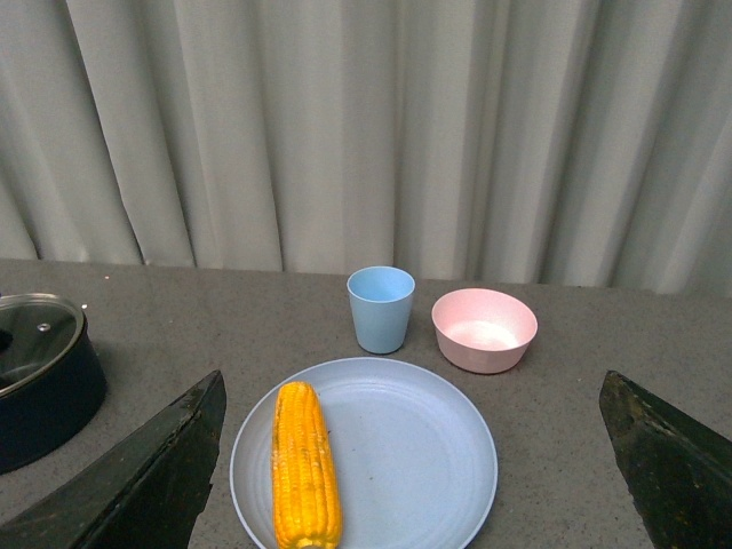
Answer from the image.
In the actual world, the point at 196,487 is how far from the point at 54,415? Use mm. 433 millimetres
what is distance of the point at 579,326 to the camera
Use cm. 58.9 centimetres
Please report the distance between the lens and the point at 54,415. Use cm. 42.1 centimetres
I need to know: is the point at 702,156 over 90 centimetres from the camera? no
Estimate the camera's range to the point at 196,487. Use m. 0.086 metres
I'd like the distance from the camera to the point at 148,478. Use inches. 2.8 inches
